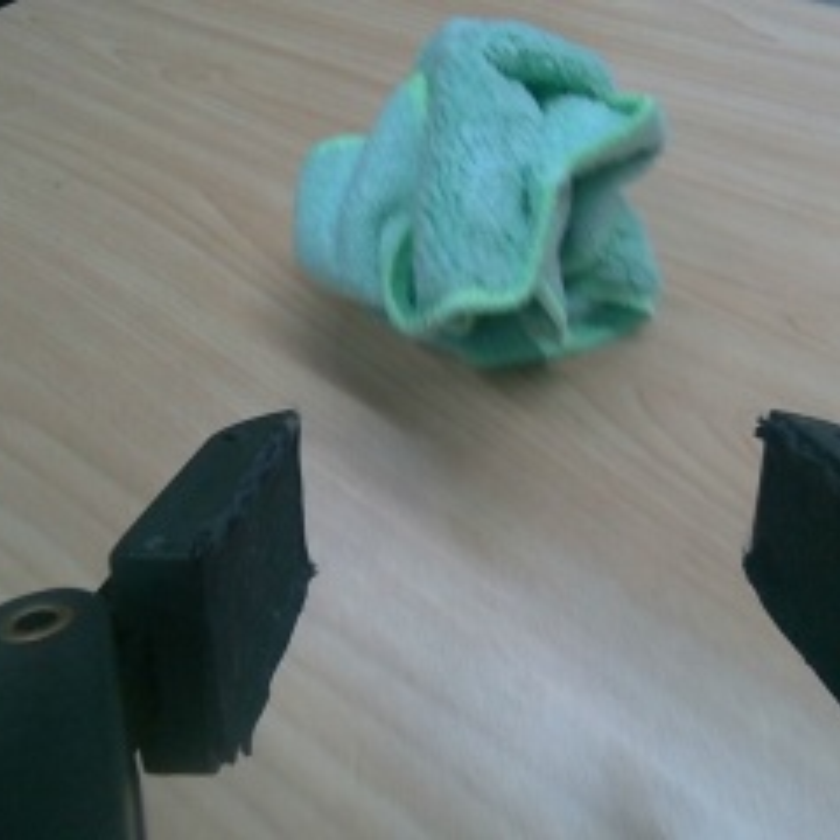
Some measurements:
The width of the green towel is 0.09 m.
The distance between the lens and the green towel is 0.18 m.
